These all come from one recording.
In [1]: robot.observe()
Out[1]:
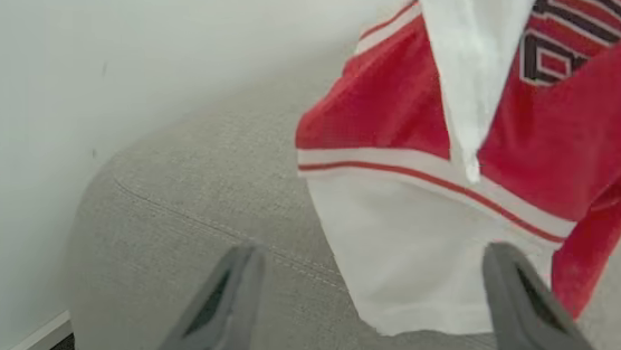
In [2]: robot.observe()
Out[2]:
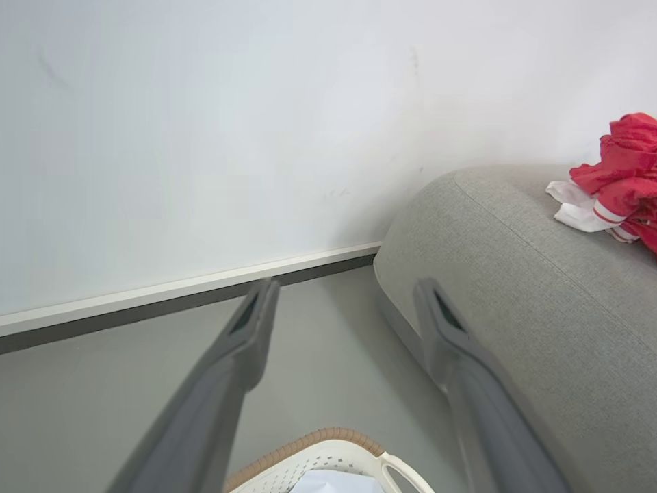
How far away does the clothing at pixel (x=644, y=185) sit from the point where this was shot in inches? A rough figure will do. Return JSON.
{"answer_in": 14}
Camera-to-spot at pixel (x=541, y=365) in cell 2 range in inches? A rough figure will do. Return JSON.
{"answer_in": 15}
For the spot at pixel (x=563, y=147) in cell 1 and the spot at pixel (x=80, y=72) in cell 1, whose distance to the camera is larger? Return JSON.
{"answer": "spot at pixel (x=80, y=72) in cell 1"}
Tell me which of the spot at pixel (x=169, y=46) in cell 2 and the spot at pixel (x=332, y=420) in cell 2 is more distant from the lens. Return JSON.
{"answer": "spot at pixel (x=332, y=420) in cell 2"}
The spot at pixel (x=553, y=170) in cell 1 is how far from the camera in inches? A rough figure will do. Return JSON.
{"answer_in": 10}
